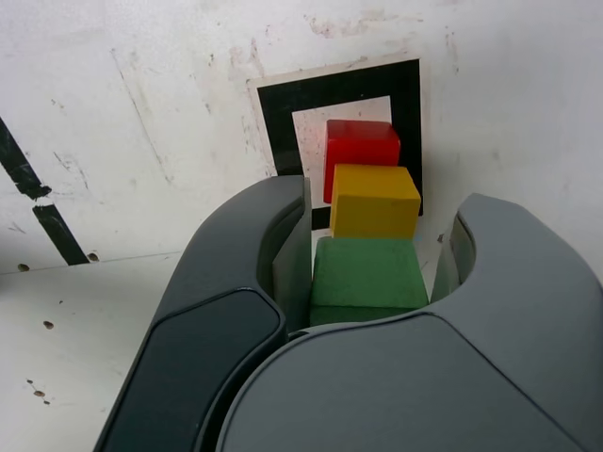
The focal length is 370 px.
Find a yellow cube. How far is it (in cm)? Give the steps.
Location: (375, 201)
Endpoints: (332, 199), (419, 204)
Size in the image = sqrt((419 - 332)^2 + (204 - 199)^2) = 87 px
Physical size: about 4.0 cm
Depth = focal length * physical size / size in the image = 370 * 4.0 / 87 = 17.0 cm
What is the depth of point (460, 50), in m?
0.205
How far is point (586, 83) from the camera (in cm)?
21.1
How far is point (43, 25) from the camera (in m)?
0.210
